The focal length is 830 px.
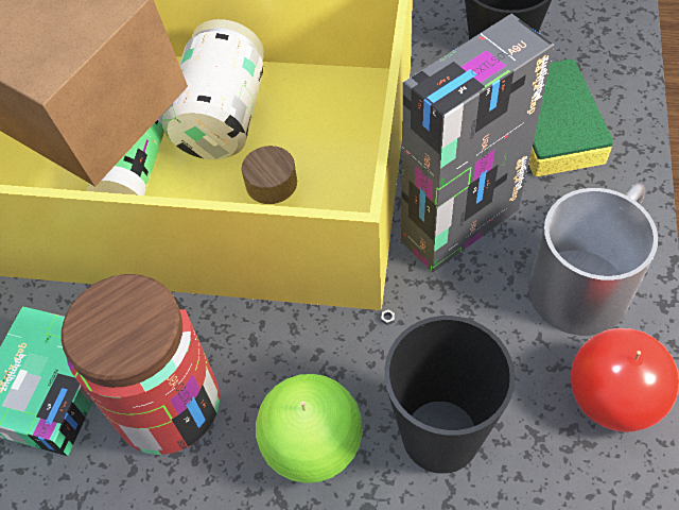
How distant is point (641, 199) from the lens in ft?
2.061

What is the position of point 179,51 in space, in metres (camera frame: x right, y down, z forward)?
(-0.152, -0.194, 0.796)

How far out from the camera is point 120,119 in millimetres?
632

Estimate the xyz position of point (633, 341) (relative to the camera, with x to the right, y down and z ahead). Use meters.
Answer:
(0.195, 0.057, 0.552)

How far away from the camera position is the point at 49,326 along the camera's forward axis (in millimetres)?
620

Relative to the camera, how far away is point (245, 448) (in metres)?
0.593

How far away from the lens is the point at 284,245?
0.585 m

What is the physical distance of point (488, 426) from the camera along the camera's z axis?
486 millimetres

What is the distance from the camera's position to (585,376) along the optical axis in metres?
0.556

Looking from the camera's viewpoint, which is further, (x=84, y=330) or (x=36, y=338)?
(x=36, y=338)

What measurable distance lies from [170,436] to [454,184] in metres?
0.259

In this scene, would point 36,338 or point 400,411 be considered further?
point 36,338

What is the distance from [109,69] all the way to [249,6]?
18.5 cm

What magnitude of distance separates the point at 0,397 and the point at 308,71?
394mm

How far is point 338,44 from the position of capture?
761 mm

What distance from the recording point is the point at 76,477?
588 mm

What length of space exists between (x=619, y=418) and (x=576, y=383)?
3.5 centimetres

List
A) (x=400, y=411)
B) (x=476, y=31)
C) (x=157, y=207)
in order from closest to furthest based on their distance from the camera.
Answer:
(x=400, y=411), (x=157, y=207), (x=476, y=31)

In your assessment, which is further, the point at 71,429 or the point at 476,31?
the point at 476,31

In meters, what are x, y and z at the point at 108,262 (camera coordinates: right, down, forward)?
(-0.177, 0.006, 0.640)

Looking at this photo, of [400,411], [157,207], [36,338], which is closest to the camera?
[400,411]

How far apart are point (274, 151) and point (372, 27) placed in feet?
0.481

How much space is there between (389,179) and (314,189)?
0.108 metres
